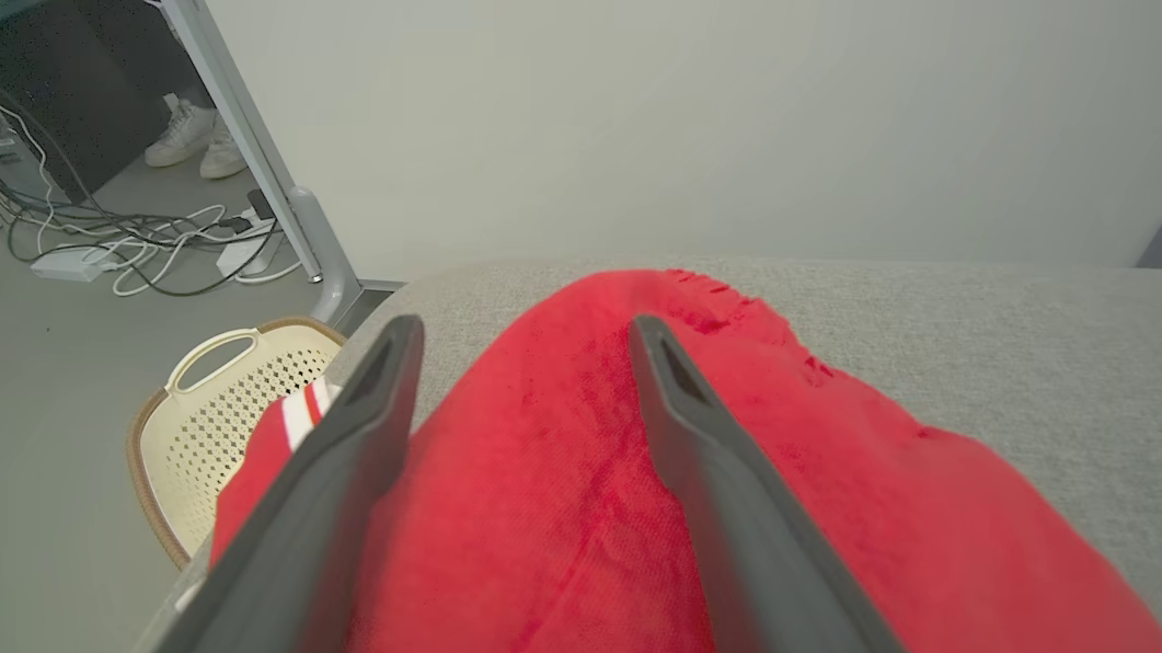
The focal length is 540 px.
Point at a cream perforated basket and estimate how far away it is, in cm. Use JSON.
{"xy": [214, 421], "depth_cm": 64.7}
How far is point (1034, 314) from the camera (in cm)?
23.5
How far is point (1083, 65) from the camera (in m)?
0.39
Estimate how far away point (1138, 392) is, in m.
0.19
